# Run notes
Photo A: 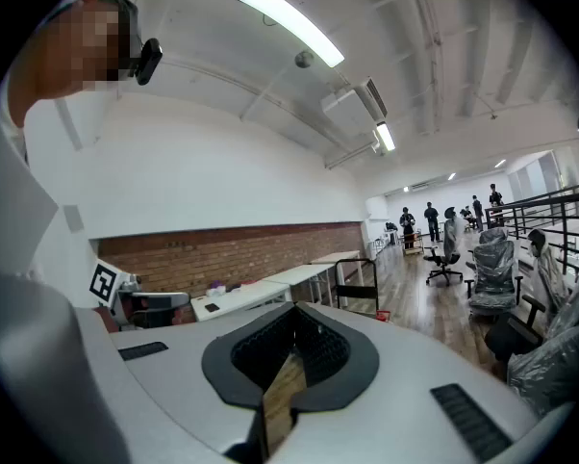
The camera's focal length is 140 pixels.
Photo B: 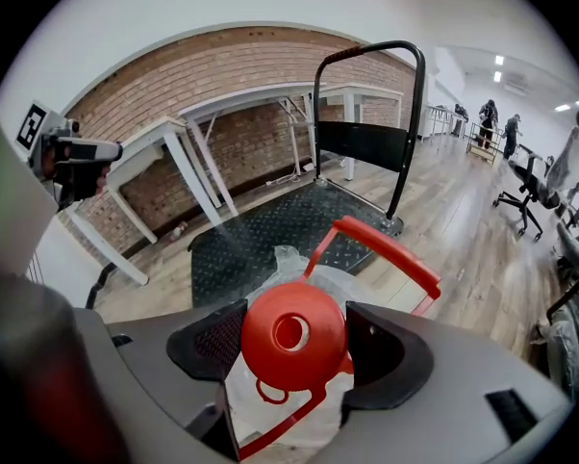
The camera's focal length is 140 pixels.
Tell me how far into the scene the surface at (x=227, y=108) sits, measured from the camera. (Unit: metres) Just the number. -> 0.71
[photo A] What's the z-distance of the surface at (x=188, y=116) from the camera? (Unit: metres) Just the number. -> 1.30
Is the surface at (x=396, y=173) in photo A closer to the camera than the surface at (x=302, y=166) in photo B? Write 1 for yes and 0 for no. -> 0
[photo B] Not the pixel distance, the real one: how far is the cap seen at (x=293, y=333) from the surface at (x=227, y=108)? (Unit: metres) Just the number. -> 1.12
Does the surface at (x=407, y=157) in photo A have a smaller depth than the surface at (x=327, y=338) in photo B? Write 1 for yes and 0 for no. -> 0
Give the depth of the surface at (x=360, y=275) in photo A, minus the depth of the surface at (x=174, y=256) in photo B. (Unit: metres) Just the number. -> 1.61
